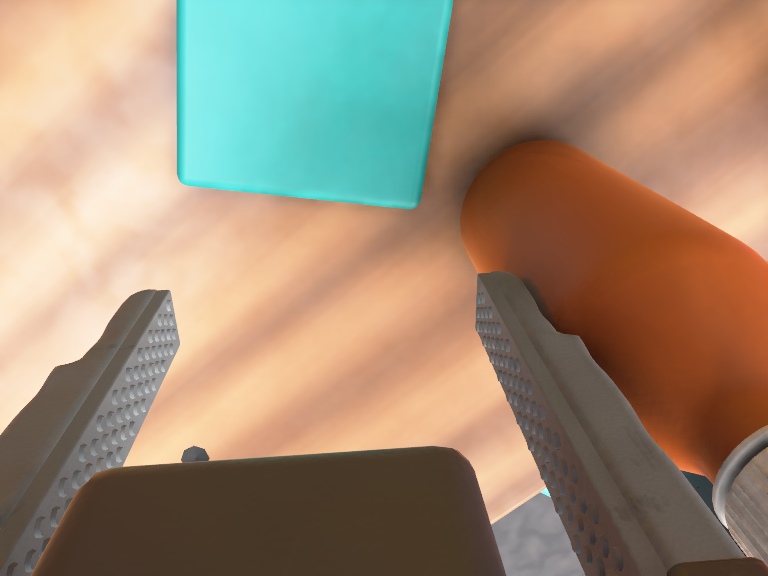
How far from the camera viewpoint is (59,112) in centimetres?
21.6

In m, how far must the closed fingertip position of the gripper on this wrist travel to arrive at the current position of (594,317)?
0.070

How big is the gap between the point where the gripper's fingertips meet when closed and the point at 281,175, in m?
0.074

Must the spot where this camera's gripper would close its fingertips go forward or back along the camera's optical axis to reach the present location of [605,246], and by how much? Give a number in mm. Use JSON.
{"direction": "back", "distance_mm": 26}

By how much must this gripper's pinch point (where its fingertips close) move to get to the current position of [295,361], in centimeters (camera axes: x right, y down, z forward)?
(-2.3, 2.6, 9.7)

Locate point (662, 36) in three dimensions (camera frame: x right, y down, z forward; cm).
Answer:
(10.0, -9.0, 22.2)

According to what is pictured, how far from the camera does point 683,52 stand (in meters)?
0.225

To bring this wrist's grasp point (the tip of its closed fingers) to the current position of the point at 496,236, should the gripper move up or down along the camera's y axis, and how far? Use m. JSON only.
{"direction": "up", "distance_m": 0.022}

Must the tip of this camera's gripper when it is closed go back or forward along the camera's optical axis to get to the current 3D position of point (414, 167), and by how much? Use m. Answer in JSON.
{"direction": "forward", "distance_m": 0.057}

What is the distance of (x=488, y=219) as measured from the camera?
20.4cm

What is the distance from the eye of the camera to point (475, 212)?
0.219m

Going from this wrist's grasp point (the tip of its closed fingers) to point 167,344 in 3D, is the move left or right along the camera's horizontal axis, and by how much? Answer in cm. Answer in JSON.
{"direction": "left", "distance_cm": 3.9}

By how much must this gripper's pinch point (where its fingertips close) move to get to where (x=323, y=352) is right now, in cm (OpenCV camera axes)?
(-1.1, 2.2, 9.6)

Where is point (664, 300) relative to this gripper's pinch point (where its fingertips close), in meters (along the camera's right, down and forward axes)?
(0.073, -0.003, -0.041)

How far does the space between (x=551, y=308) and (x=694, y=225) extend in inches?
1.46

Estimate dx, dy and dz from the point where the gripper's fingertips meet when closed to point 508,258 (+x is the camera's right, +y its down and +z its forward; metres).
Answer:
(0.051, -0.014, 0.011)

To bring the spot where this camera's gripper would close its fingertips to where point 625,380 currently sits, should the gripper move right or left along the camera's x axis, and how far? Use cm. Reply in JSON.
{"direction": "right", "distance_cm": 6.5}

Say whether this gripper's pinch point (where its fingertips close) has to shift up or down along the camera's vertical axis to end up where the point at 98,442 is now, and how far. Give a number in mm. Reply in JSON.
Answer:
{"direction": "down", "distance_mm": 22}

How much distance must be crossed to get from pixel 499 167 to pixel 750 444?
0.138 metres

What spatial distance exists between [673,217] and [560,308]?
3.5cm
